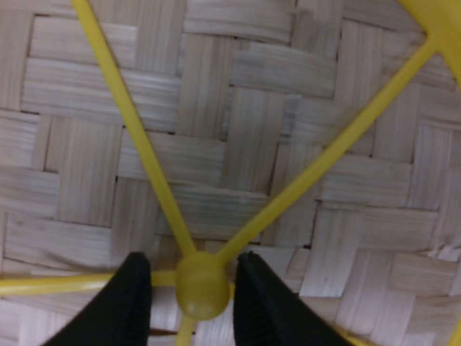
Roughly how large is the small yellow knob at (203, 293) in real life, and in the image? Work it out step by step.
Physical size ≈ 1.7 cm
Endpoints: (195, 253), (208, 319)
Size in the image = √((208 - 195)² + (319 - 253)²) = 67 px
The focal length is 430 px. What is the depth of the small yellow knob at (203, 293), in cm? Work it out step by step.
Depth = focal length × physical size / size in the image = 430 × 1.7 / 67 = 10.9 cm
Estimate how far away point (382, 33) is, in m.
0.120
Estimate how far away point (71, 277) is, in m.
0.120
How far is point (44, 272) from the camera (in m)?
0.121
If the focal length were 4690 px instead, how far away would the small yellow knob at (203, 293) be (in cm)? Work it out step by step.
Depth = focal length × physical size / size in the image = 4690 × 1.7 / 67 = 119.0 cm
